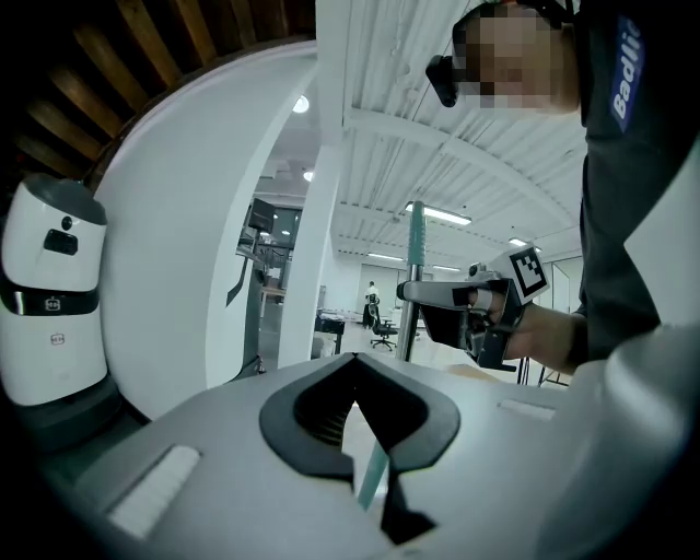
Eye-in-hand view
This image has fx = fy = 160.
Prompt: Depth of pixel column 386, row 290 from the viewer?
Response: about 6.02 metres

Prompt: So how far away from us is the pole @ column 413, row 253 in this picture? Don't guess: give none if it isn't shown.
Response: about 0.21 metres

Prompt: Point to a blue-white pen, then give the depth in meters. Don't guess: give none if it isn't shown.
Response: none

